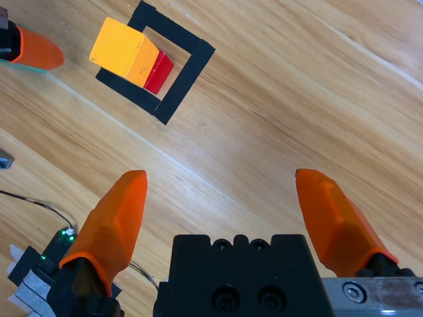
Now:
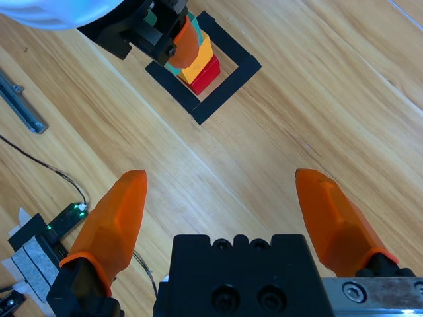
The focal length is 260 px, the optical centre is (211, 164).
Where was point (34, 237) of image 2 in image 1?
[31, 270]
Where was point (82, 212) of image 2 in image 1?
[71, 236]
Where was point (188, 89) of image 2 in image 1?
[145, 90]
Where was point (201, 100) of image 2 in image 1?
[161, 99]
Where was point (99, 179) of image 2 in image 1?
[80, 201]
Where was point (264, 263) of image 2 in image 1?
on the gripper
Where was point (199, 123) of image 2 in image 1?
[165, 123]
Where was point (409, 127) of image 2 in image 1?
[377, 82]
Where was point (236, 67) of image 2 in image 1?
[189, 55]
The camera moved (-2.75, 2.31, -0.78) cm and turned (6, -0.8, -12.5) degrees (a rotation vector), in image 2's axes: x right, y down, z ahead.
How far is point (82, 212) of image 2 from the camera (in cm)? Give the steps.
Match in image 1: (71, 236)
Lens distortion: small
Corrected for the turn = (71, 236) rotated by (-6, 0.8, 12.5) degrees = (56, 233)
Shift in x = 56 - 82 = -26 px
Pixels from centre = 56 - 211 = -155 px
Depth = (focal length * move right - pixels from centre * move ahead) / shift = (260 * (-2.75) - (-155) * (-0.78)) / (-26) = (-715 - 120.9) / (-26) = -835.9 / (-26) = 32.1 cm
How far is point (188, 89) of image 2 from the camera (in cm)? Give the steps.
Match in image 1: (145, 90)
Lens distortion: small
Corrected for the turn = (145, 90) rotated by (-6, 0.8, 12.5) degrees = (165, 107)
Shift in x = 165 - 188 = -23 px
Pixels from centre = 165 - 211 = -46 px
Depth = (focal length * move right - pixels from centre * move ahead) / shift = (260 * (-2.75) - (-46) * (-0.78)) / (-23) = (-715 - 35.88) / (-23) = -750.88 / (-23) = 32.6 cm
